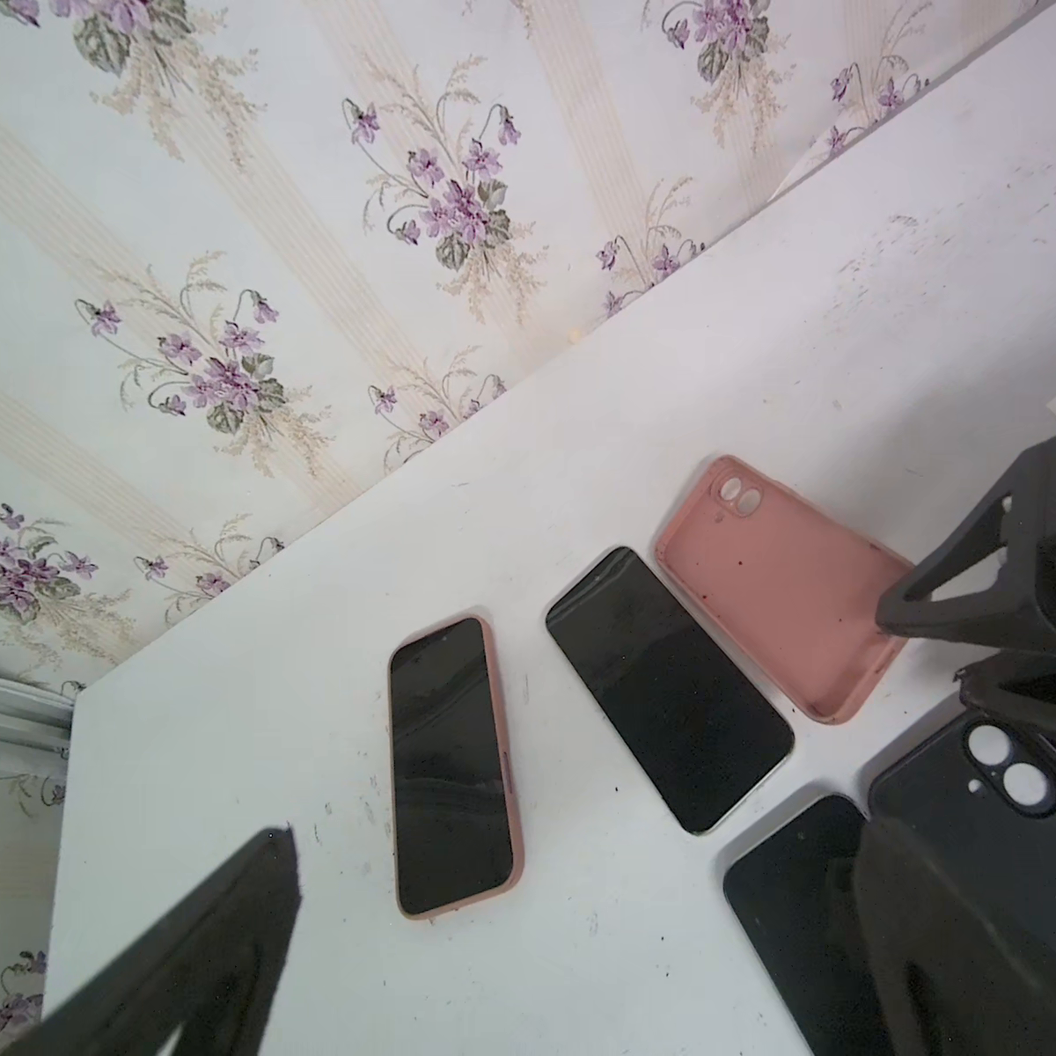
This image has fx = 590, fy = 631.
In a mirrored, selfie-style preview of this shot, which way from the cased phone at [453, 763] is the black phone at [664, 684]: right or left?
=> Left
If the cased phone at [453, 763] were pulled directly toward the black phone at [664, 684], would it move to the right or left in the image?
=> Right
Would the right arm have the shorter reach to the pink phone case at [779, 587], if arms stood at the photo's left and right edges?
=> Yes
